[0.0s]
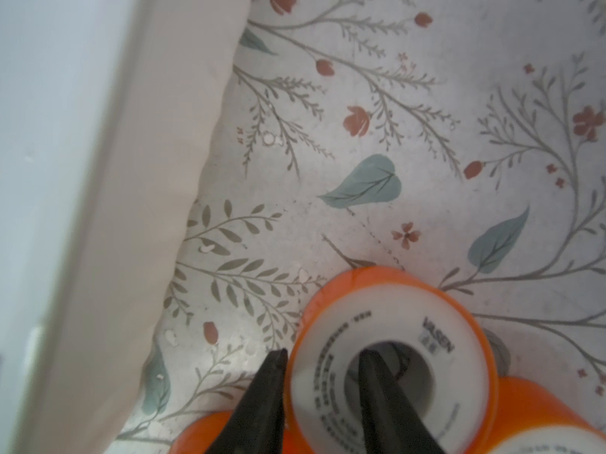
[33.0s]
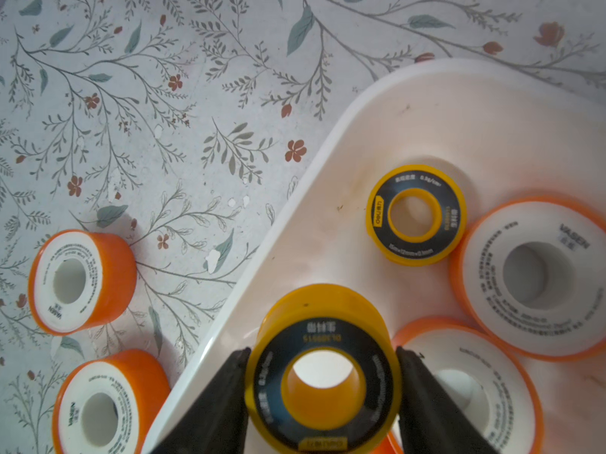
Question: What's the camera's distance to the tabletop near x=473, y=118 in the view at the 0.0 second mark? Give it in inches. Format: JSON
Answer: {"result_in": 4.0}

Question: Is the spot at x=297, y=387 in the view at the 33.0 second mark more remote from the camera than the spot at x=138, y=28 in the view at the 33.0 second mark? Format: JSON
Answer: {"result": false}

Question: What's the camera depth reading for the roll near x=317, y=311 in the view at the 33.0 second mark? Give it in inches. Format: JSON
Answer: {"result_in": 3.0}

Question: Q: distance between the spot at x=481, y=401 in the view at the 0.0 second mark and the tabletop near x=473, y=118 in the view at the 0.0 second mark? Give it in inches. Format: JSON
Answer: {"result_in": 3.9}

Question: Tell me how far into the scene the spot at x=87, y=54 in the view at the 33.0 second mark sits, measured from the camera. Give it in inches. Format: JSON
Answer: {"result_in": 10.4}

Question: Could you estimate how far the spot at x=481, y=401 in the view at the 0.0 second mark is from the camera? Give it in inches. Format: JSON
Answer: {"result_in": 3.2}

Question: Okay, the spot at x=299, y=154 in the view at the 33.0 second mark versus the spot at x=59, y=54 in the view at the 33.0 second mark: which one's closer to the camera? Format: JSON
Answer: {"result": "spot at x=299, y=154 in the view at the 33.0 second mark"}

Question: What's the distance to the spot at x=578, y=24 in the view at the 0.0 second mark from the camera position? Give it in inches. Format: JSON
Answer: {"result_in": 3.8}

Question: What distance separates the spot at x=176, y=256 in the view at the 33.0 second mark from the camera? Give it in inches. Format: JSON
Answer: {"result_in": 8.2}

